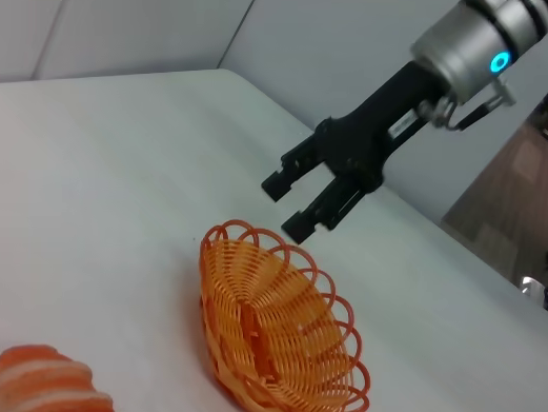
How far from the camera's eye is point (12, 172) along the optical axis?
476 millimetres

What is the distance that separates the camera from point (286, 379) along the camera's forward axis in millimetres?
425

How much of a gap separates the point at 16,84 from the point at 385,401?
41.6 centimetres

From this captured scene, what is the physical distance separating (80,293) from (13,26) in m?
0.25

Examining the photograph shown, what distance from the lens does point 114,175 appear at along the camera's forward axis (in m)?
0.54

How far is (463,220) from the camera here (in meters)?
2.22

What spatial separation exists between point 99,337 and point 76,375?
0.305ft

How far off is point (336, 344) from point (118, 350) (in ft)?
0.49

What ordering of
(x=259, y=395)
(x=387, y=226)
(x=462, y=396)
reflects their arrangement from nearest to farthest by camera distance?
1. (x=259, y=395)
2. (x=462, y=396)
3. (x=387, y=226)

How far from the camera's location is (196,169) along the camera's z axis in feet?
2.05

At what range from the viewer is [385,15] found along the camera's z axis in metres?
0.82

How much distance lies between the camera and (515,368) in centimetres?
64.8

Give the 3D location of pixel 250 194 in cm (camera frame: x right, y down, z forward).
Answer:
(-2.3, -1.2, 64.3)

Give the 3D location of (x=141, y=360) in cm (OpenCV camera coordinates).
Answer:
(-8.3, 9.7, 39.8)

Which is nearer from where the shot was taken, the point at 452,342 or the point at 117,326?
the point at 117,326

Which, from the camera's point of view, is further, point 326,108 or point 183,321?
point 326,108

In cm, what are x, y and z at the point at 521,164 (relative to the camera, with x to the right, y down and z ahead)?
(124.1, -20.5, 329.1)

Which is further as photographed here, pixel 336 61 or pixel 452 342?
pixel 336 61

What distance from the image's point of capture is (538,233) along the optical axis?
2553mm

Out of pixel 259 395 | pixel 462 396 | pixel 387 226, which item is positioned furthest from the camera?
pixel 387 226

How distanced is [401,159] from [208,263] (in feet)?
1.60

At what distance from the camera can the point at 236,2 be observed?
2.724 feet

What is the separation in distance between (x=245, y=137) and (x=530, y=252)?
1.86 m
